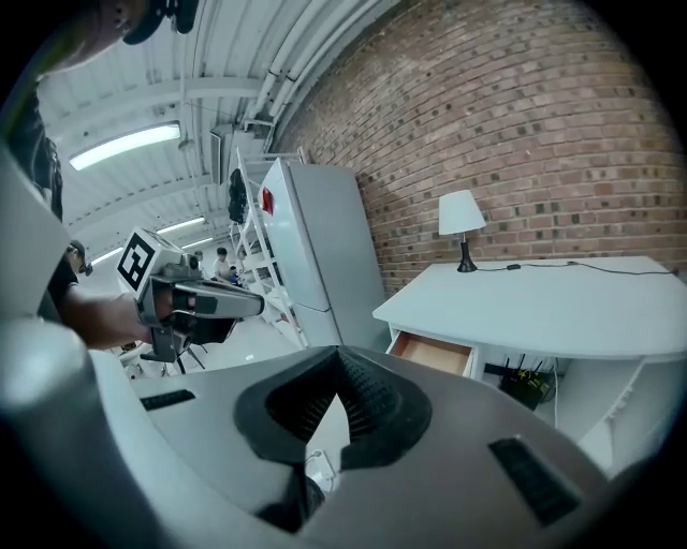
How far does the spot at pixel (x=362, y=345) lie from the point of view of this shot? No need to be exact. The spot at pixel (x=362, y=345) lies at roughly 1.1 metres from the camera.
So how far away from us is the spot at pixel (x=237, y=339) in this picture? No need to be exact. In this image, the depth of the spot at pixel (x=237, y=339) is roughly 2.2 metres.
Tell me the distance between the camera and the spot at pixel (x=269, y=128). No need to be exact. Seen from the camera, the spot at pixel (x=269, y=128) lies at a depth of 1.5 metres.
Find out if the spot at pixel (x=223, y=191) is farther than 1 metre from the camera
Write 1 for yes and 0 for no. 1
which of the spot at pixel (x=400, y=189) and the spot at pixel (x=296, y=318) does the camera see from farther away Of the spot at pixel (x=400, y=189) and the spot at pixel (x=296, y=318), the one sitting further away is the spot at pixel (x=296, y=318).
